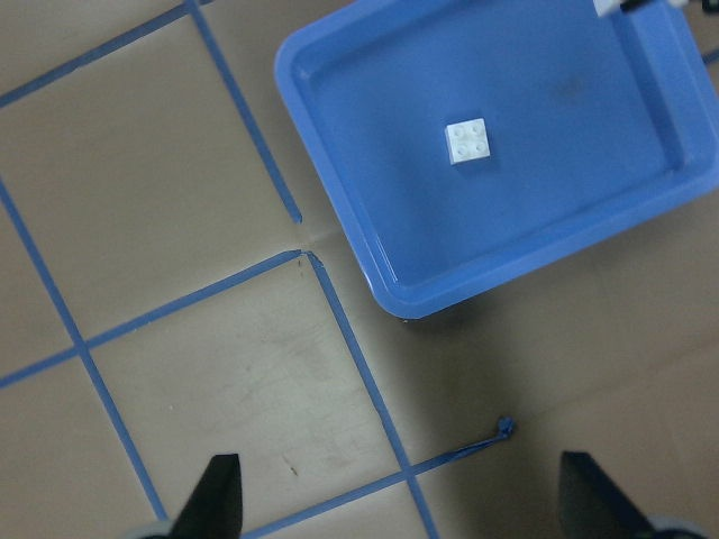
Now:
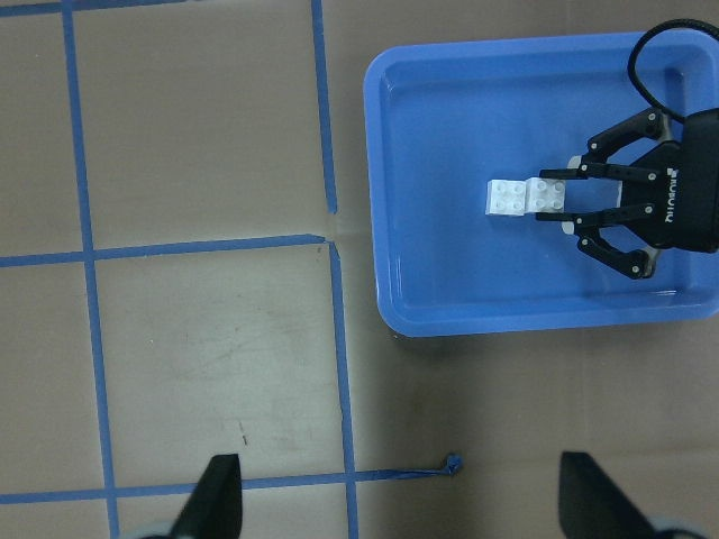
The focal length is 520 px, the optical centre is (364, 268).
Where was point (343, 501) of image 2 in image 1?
[409, 498]
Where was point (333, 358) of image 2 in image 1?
[351, 364]
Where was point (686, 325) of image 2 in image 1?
[698, 204]
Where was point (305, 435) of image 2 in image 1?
[351, 447]
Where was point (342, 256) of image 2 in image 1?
[323, 261]
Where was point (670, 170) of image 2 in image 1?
moved
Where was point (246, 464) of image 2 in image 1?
[305, 494]
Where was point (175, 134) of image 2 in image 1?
[118, 200]
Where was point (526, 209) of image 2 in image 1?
[490, 147]
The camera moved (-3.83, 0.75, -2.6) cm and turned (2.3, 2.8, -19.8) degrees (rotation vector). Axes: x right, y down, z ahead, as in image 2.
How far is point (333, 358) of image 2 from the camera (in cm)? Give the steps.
Match in image 1: (351, 364)
Lens distortion: small
With the camera's turn undone = (351, 364) rotated by (-2.3, -2.8, 19.8) degrees = (290, 371)
Parallax in x = 290 − 333 = -43 px
Pixels from centre = 290 − 364 = -74 px
Depth = (focal length × move right − pixels from centre × move ahead) / parallax = (520 × (-3.83) − (-74) × (-2.6)) / (-43) = (-1991.6 − 192.4) / (-43) = -2184 / (-43) = 50.8 cm
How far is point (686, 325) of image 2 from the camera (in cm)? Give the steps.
Match in image 1: (698, 204)
Lens distortion: small
With the camera's turn undone = (698, 204) rotated by (-2.3, -2.8, 19.8) degrees = (662, 335)
Parallax in x = 662 − 686 = -24 px
Pixels from centre = 662 − 364 = 298 px
Depth = (focal length × move right − pixels from centre × move ahead) / parallax = (520 × (-3.83) − 298 × (-2.6)) / (-24) = (-1991.6 − (-774.8)) / (-24) = -1216.8 / (-24) = 50.7 cm
